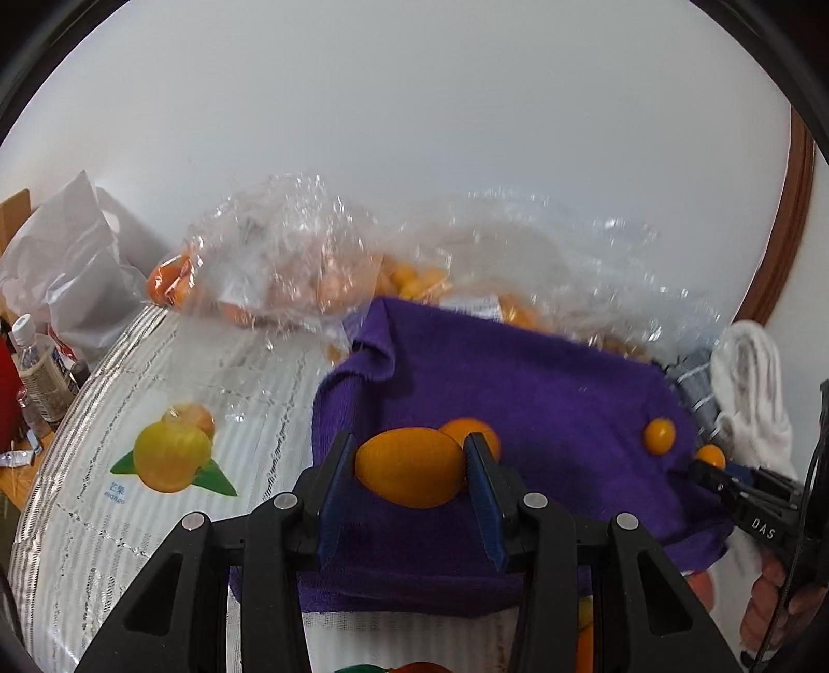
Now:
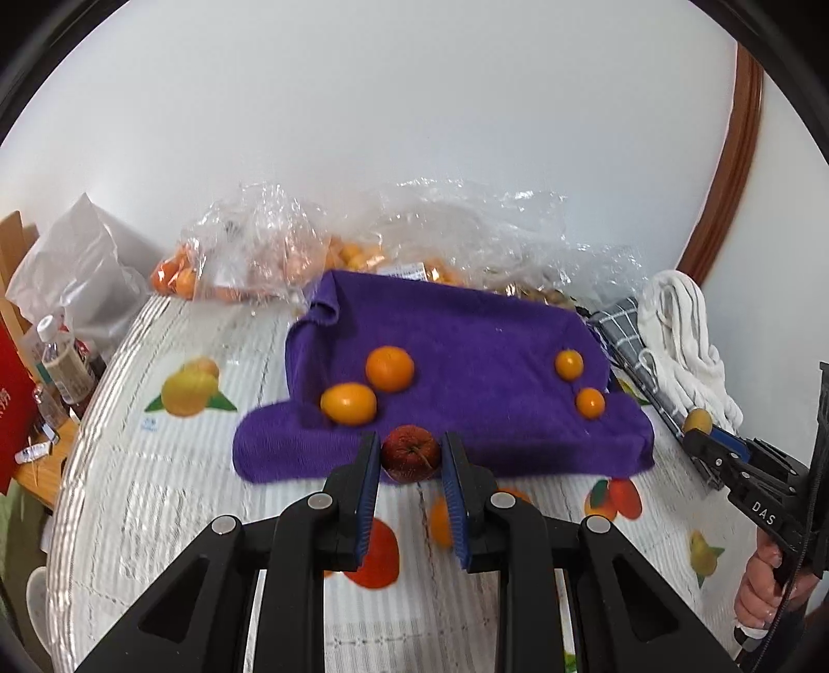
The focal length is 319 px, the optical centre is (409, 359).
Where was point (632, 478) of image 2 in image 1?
[709, 569]
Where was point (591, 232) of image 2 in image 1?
[665, 273]
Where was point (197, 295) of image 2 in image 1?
[197, 311]
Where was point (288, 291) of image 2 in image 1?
[321, 321]
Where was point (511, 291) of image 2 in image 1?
[592, 341]
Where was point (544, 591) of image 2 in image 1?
on the gripper
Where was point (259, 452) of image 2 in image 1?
hidden
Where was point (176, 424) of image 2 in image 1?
[151, 500]
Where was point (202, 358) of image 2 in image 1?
[194, 405]
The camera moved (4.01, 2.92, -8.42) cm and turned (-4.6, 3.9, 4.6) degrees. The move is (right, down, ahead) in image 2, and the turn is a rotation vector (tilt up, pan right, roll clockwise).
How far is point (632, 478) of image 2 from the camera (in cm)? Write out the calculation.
Same point in image 1: (709, 569)
Lens distortion: too large to triangulate
Depth: about 25.3 cm
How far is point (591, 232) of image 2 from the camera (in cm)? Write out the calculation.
Same point in image 1: (665, 273)
Lens distortion: too large to triangulate
Depth: about 45.4 cm
